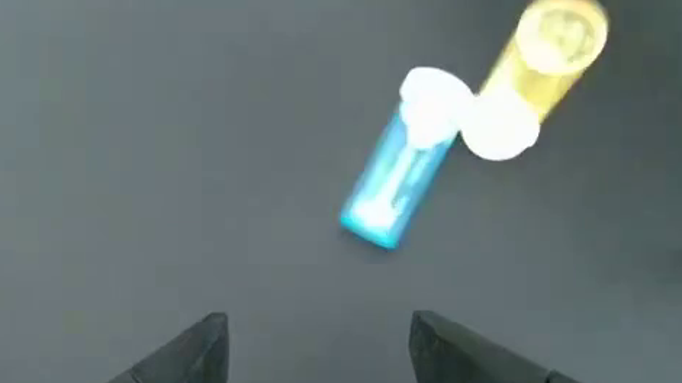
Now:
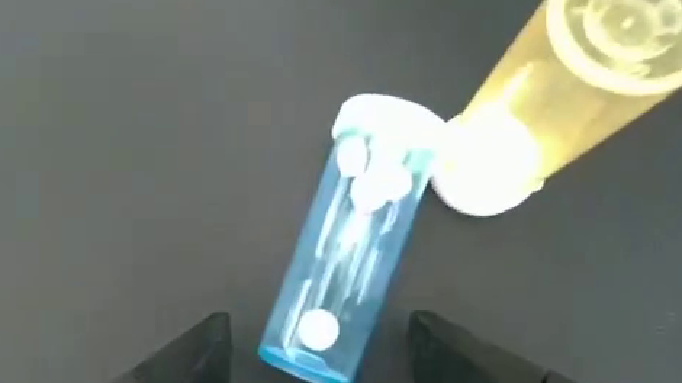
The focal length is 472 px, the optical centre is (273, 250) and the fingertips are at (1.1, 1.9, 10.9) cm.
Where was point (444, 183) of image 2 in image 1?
[470, 136]
